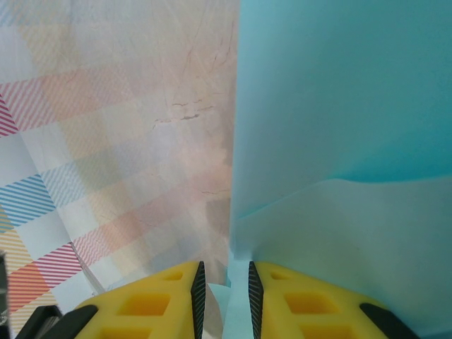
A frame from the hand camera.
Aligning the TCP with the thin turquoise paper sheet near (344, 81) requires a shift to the right.
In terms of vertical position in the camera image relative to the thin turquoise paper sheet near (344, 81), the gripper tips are further down.
